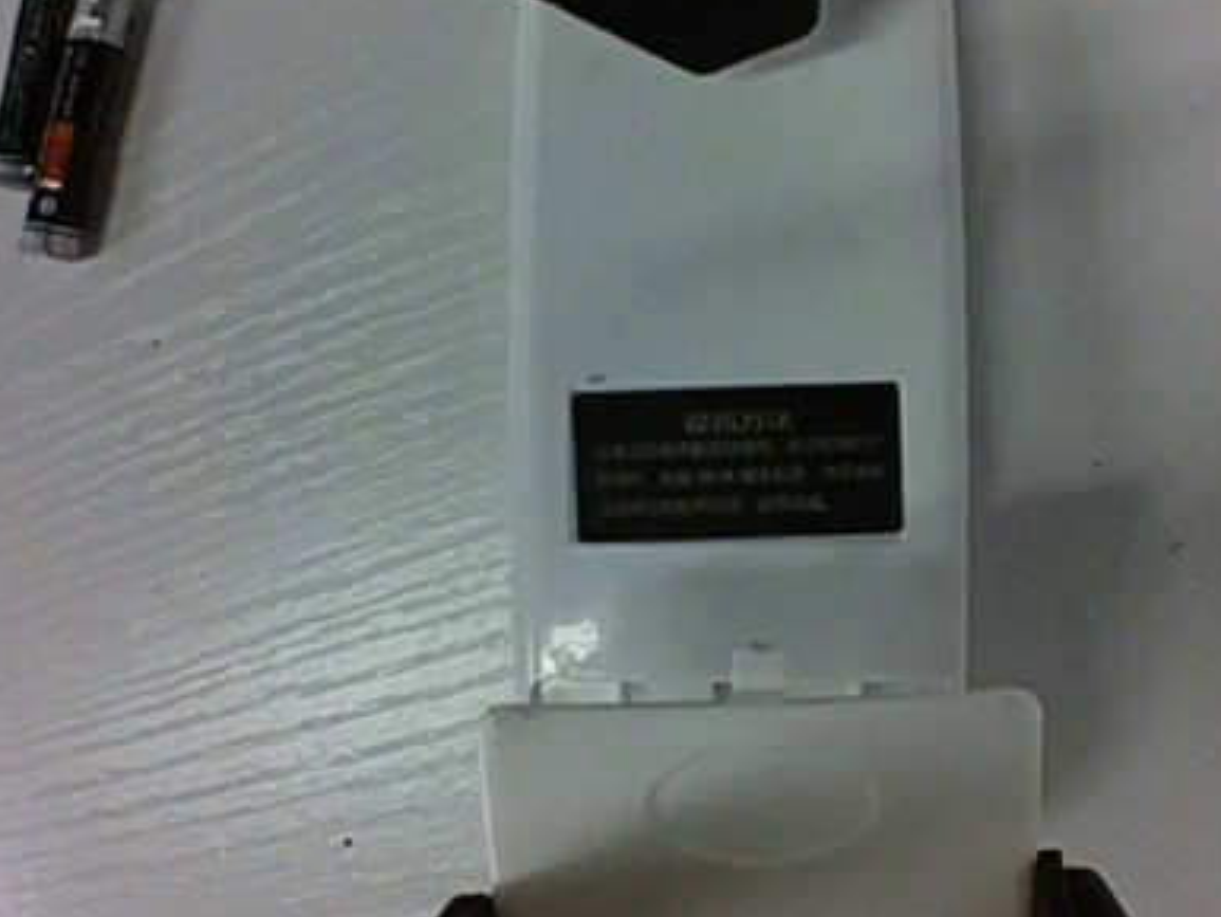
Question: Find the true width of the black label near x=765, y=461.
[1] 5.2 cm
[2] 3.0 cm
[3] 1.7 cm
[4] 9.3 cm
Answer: [3]

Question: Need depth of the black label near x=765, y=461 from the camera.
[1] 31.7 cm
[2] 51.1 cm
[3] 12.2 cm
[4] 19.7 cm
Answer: [3]

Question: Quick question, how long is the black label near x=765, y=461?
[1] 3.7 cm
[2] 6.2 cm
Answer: [1]

